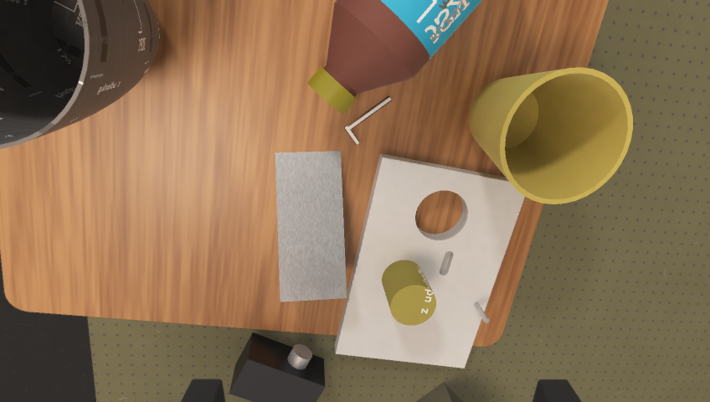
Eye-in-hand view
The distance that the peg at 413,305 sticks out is 4 centimetres.
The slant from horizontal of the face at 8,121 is 87°.
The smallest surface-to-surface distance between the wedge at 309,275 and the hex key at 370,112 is 1 centimetre.
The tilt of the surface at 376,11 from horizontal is 23°.
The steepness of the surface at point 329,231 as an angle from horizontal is 23°.
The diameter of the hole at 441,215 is 4 centimetres.
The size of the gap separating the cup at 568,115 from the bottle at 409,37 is 5 centimetres.
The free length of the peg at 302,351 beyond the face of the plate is 1 centimetre.
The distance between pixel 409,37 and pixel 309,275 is 17 centimetres.
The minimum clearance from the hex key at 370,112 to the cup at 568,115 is 6 centimetres.
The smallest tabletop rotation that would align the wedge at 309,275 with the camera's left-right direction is 90°.
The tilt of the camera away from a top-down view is 21°.
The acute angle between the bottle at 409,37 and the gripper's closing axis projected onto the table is 49°.
